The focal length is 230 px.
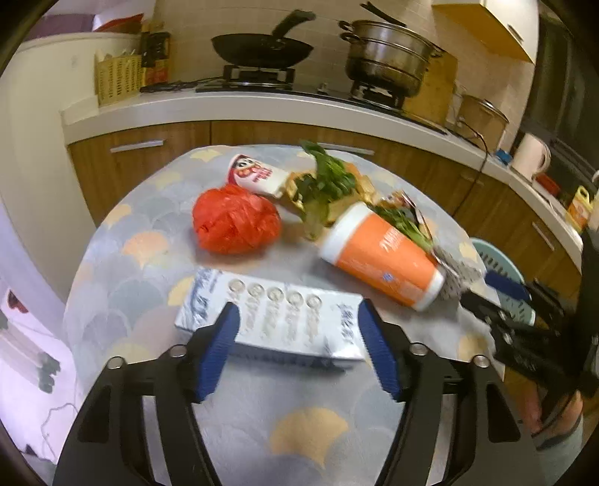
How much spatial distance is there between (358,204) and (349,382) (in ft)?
0.571

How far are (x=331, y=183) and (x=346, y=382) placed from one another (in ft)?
0.565

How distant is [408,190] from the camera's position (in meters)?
0.405

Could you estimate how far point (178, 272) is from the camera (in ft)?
0.663

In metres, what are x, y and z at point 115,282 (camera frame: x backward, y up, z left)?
(-0.175, -0.034, 0.185)

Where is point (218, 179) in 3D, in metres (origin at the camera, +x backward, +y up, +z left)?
(-0.317, 0.102, 0.120)

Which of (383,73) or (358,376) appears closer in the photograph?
(358,376)

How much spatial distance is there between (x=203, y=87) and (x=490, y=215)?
1124 millimetres

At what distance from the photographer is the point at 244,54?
1.452 ft

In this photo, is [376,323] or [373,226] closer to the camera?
[376,323]

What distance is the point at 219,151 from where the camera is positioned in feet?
1.205

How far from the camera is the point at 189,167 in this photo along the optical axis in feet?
1.066

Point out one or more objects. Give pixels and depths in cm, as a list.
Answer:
- worktop (311, 430): 12.9 cm

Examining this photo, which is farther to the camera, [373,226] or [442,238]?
[442,238]

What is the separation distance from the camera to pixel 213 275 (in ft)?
0.537

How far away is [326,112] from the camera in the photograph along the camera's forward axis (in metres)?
0.414

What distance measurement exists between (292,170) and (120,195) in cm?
45.2

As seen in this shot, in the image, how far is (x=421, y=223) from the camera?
291 mm
